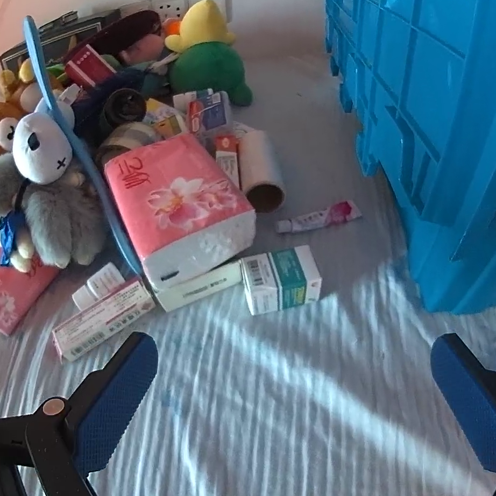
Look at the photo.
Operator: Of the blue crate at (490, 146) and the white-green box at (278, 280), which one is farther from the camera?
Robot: white-green box
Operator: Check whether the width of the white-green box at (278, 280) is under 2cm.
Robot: No
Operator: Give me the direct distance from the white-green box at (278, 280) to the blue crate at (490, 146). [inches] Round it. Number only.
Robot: 7
